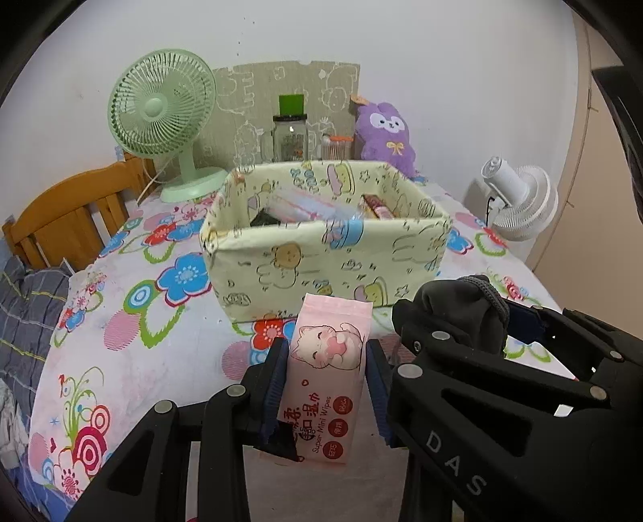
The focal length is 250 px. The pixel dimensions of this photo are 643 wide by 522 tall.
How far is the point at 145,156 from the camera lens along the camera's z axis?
1.076 feet

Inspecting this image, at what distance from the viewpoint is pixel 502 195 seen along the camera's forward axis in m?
0.58

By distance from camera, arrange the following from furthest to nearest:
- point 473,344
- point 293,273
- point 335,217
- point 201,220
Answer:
point 201,220, point 335,217, point 293,273, point 473,344

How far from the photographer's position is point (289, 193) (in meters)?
0.22

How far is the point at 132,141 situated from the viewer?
288 millimetres

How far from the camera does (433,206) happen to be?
195 mm

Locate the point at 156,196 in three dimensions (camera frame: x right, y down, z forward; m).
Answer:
(-0.393, -0.197, 0.461)

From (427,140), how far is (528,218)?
38.2cm

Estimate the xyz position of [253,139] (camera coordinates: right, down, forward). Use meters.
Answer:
(-0.180, -0.360, 0.536)

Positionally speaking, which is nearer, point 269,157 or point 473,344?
point 473,344

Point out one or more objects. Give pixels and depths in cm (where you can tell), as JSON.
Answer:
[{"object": "flowered tablecloth", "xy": [140, 321], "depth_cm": 21.1}, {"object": "glass jar", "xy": [289, 138]}, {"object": "fabric storage box", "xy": [321, 261], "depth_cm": 17.6}, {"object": "green fan", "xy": [164, 117], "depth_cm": 27.8}, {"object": "toothpick holder", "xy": [337, 146], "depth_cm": 50.7}, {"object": "wooden headboard", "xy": [68, 212]}]

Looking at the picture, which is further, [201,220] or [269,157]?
[269,157]

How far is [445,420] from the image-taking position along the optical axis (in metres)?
0.04

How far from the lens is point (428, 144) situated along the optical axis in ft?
2.01

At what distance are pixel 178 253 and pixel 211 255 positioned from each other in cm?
19.5

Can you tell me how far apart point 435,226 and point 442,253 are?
34mm

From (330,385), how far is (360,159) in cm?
60.3

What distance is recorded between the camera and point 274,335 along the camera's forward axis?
0.689 feet
